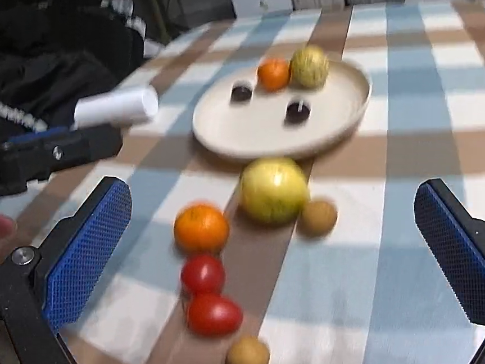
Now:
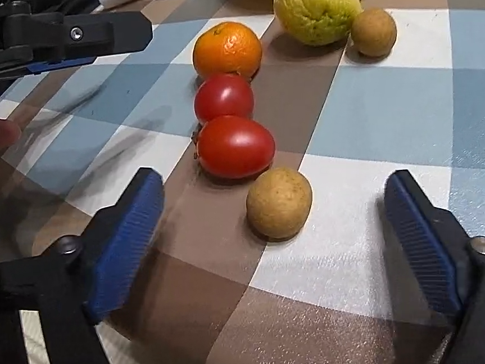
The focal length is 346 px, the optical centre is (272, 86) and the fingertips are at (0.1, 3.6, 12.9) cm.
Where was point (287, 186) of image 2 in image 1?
[252, 350]
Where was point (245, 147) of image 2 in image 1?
[221, 319]
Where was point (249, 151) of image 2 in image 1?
[224, 322]
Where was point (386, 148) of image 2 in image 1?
[323, 314]
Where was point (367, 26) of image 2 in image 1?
[313, 216]
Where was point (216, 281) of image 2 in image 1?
out of view
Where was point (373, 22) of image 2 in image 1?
[318, 213]
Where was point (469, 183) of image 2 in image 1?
[380, 342]
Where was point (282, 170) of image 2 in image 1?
[249, 337]
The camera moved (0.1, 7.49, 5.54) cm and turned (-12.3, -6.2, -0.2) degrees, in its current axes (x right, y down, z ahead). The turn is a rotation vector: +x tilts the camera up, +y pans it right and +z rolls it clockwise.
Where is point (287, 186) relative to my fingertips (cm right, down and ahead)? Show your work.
Same point in image 1: (252, 350)
Lens distortion: too large to triangulate
Estimated depth: about 12.5 cm
Right of the camera = (x - centre x) * depth / focal length = (287 - 272) * 12.5 / 346 = 0.5 cm
Down from the camera = (y - centre y) * depth / focal length = (186 - 86) * 12.5 / 346 = 3.6 cm
From the fingertips = (right, down, depth) - fingertips = (0.5, 3.6, 12.5) - (0.1, 3.6, 12.9) = (0.4, 0.0, -0.4) cm
Would the fingertips close on that exact spot? yes
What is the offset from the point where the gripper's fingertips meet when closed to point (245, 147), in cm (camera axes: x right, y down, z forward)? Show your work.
Same point in image 1: (221, 319)
Lens distortion: too large to triangulate
Estimated depth: about 14.7 cm
Right of the camera = (x - centre x) * depth / focal length = (245 - 272) * 14.7 / 346 = -1.1 cm
Down from the camera = (y - centre y) * depth / focal length = (147 - 86) * 14.7 / 346 = 2.6 cm
From the fingertips = (right, down, depth) - fingertips = (-1.1, 2.6, 14.7) - (0.1, 3.6, 12.9) = (-1.2, -1.0, 1.8) cm
Would the fingertips close on that exact spot? no
